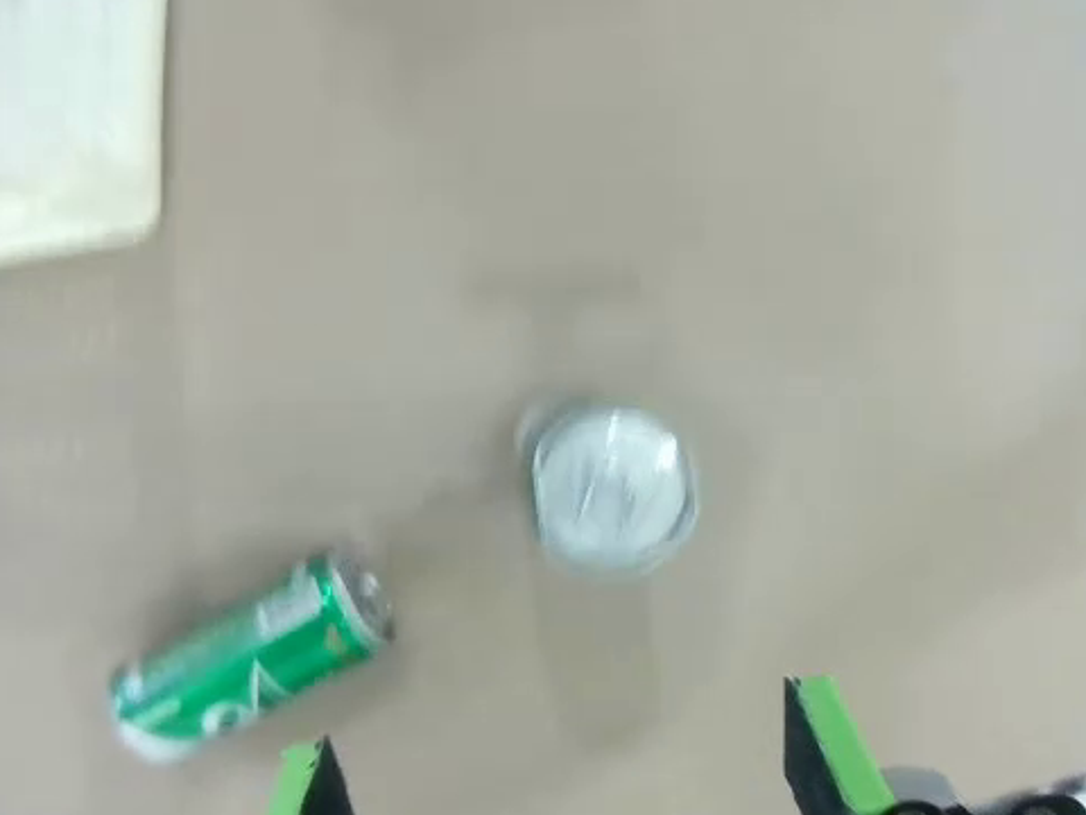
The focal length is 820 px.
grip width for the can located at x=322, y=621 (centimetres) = 4.3
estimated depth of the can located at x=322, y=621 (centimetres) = 32.1
